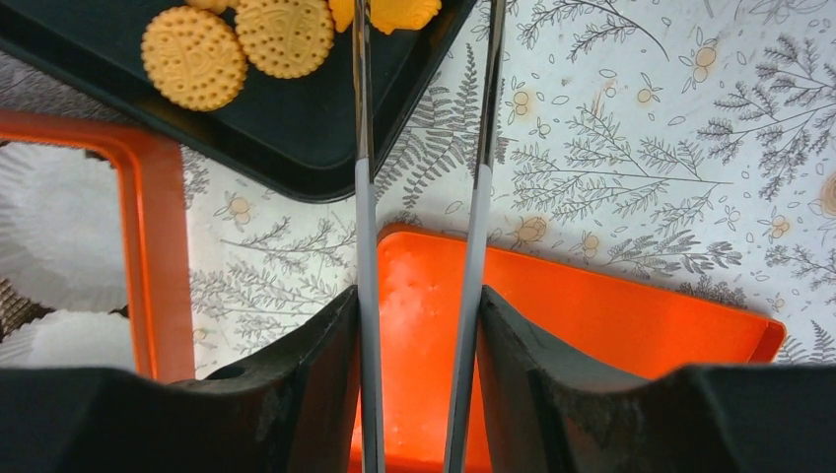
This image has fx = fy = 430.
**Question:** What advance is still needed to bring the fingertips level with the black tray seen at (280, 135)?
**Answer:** Approx. 0.118 metres

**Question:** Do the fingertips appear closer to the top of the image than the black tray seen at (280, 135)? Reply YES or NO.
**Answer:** NO

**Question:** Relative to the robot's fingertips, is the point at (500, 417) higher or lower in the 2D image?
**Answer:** Lower

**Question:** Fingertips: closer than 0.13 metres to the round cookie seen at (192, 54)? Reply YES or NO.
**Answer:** NO

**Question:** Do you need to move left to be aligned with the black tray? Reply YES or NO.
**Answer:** YES

